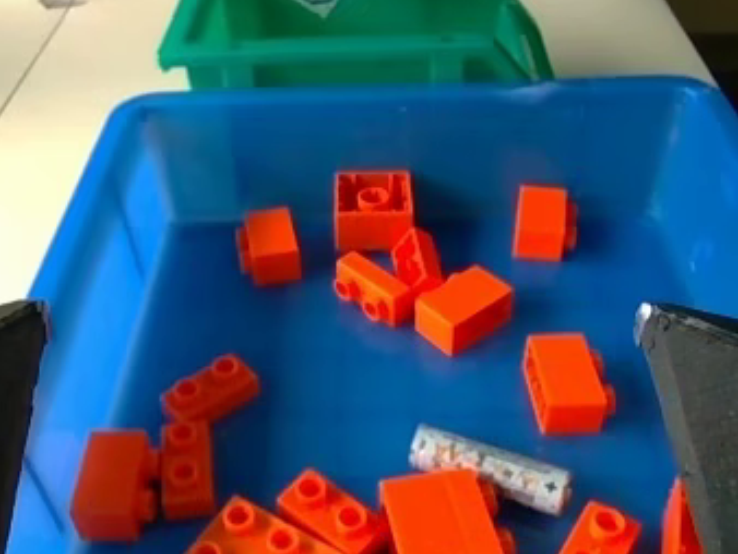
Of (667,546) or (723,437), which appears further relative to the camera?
(667,546)

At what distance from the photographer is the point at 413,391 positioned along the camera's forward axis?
0.284m

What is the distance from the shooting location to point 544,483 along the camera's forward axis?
24.2cm

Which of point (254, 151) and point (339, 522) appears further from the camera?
point (254, 151)

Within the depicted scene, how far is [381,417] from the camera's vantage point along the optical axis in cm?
27.6

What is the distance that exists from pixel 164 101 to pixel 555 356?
0.565 feet

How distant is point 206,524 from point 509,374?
0.110 m

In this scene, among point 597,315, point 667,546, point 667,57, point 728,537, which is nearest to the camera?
point 728,537

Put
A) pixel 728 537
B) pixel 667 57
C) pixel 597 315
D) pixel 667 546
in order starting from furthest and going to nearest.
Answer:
pixel 667 57 > pixel 597 315 > pixel 667 546 > pixel 728 537

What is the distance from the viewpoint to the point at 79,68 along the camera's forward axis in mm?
496

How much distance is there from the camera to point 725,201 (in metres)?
0.298

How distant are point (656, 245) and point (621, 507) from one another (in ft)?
0.411

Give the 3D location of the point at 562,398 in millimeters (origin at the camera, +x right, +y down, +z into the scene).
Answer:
(56, 36, 264)

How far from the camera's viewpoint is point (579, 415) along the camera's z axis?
26.5cm

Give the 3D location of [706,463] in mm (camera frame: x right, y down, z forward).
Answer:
(33, 18, 89)

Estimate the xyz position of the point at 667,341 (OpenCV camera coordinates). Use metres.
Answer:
(0.032, 0.007, 0.099)

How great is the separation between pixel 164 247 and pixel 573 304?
0.511ft

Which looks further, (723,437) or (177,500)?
(177,500)

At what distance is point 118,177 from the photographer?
0.300m

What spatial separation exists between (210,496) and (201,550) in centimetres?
1.9

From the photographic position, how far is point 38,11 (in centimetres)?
56.7

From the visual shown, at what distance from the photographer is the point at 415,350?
0.298 m
